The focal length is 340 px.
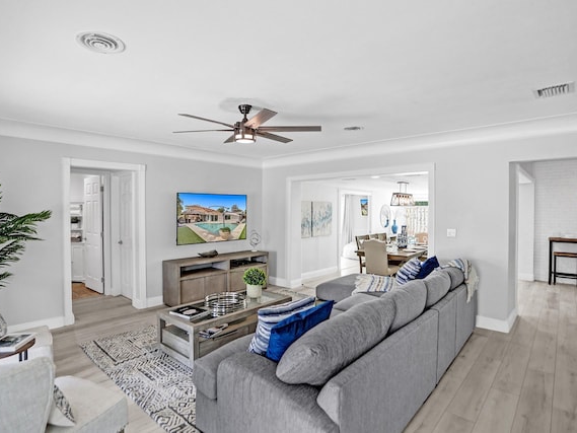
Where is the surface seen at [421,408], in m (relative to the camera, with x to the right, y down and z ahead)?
(0.98, 1.42, 2.56)

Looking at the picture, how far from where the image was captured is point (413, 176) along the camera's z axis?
26.1 ft

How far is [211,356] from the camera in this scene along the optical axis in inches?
86.0

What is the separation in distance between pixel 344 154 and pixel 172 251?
3154 mm

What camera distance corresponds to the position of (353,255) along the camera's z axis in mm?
10221

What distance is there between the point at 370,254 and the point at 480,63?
4049 millimetres

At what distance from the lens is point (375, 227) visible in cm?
1034

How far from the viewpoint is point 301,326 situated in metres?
1.96

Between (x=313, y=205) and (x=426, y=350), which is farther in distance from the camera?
(x=313, y=205)

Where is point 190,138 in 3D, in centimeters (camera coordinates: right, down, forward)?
(-137, -109, 472)

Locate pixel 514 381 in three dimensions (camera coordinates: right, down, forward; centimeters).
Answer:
(194, 142, 300)

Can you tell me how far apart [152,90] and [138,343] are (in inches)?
104

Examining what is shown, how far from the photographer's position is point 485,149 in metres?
4.30

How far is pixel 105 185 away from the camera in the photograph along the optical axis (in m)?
5.68

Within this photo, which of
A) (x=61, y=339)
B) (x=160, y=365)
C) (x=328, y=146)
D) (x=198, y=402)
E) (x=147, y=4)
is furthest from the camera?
(x=328, y=146)

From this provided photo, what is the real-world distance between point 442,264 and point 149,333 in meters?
3.80

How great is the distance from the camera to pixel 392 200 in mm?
9228

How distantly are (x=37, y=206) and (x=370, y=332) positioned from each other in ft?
13.4

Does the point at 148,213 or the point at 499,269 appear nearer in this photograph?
the point at 499,269

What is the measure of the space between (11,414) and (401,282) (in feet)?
11.6

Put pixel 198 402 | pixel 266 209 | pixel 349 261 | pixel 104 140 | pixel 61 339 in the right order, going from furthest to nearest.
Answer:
pixel 349 261, pixel 266 209, pixel 104 140, pixel 61 339, pixel 198 402

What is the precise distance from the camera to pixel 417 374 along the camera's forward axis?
7.91 ft

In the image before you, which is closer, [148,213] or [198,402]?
[198,402]
